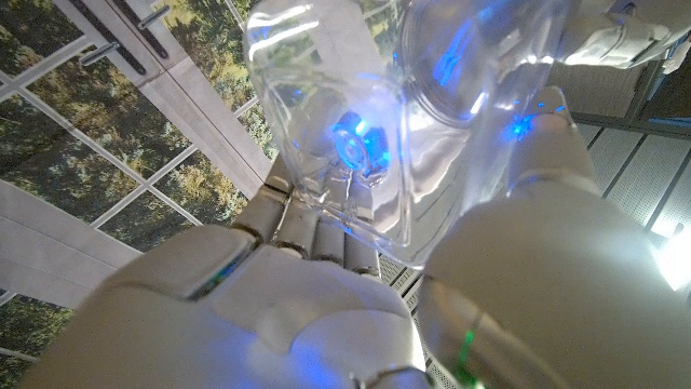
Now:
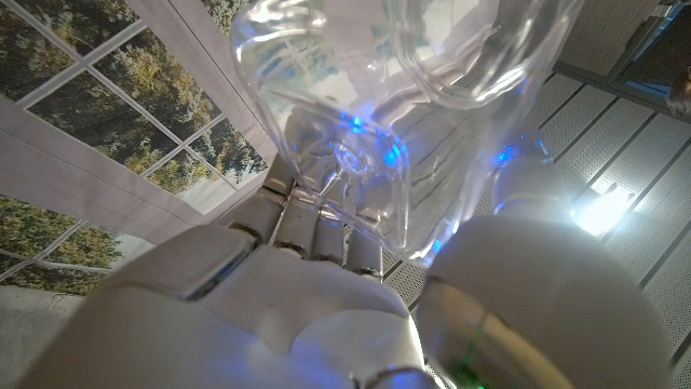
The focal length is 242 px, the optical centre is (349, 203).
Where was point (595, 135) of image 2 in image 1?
[635, 174]
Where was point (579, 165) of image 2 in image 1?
[629, 206]
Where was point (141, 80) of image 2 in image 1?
[190, 191]
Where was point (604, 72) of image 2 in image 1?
[620, 115]
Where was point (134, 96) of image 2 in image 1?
[183, 205]
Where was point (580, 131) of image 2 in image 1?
[615, 172]
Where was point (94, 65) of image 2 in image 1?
[155, 185]
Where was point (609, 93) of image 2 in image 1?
[634, 132]
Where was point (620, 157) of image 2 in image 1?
[674, 192]
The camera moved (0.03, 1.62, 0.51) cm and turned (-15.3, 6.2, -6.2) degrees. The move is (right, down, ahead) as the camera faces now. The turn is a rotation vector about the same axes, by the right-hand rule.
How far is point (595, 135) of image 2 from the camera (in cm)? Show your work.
Match in image 1: (635, 174)
Lens distortion: small
Corrected for the turn = (635, 174) rotated by (15.3, -6.2, 6.2) degrees = (595, 141)
Parallax in y = 141 - 135 = 6 px, too small to triangulate
Estimated depth ≈ 143.9 cm
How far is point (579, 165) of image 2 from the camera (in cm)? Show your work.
Match in image 1: (629, 206)
Lens distortion: small
Corrected for the turn = (629, 206) rotated by (15.3, -6.2, 6.2) degrees = (580, 170)
Parallax in y = 170 - 165 = 5 px, too small to triangulate
Estimated depth ≈ 139.4 cm
